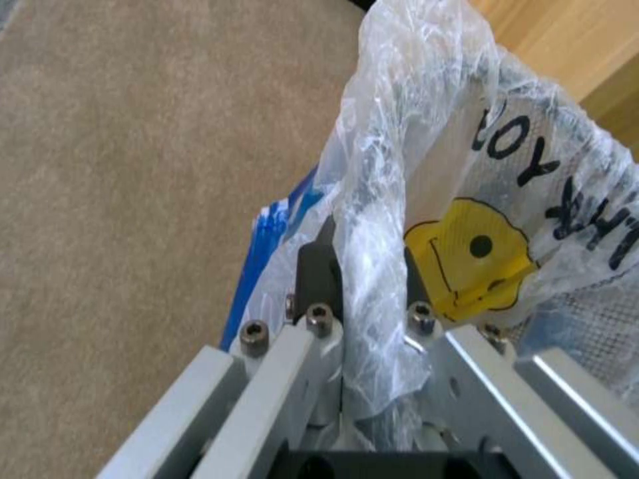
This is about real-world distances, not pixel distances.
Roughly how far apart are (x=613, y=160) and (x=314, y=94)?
59.9cm

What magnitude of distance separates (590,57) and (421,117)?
0.195 m

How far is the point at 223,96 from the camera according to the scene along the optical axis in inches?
23.63

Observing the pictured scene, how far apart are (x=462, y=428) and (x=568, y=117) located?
13.9 cm

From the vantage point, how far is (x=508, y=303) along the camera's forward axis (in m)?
0.235

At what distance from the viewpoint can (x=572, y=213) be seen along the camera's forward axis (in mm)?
187

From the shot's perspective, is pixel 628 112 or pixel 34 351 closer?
pixel 628 112

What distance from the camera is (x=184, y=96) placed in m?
0.564

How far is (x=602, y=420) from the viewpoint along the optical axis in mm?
66

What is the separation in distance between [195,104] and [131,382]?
1.174 feet

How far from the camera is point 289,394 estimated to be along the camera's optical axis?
0.073 meters

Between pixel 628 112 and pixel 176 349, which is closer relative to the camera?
pixel 628 112

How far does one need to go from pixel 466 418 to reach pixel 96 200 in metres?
0.512

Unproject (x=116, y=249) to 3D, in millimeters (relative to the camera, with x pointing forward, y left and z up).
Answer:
(440, 274, -7)

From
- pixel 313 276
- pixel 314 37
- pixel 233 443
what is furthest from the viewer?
pixel 314 37

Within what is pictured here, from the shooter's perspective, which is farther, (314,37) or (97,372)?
(314,37)

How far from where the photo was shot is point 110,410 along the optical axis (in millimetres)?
380

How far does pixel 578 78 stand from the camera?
243 millimetres

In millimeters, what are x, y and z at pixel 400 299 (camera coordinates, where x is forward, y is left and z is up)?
(101, -26, -14)

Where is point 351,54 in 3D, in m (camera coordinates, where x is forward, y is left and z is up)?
(0.801, -0.086, 0.350)

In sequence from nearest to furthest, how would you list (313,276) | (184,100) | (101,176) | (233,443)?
(233,443) → (313,276) → (101,176) → (184,100)

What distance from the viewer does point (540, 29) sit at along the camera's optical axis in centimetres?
28.1

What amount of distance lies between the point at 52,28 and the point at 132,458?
0.651 m
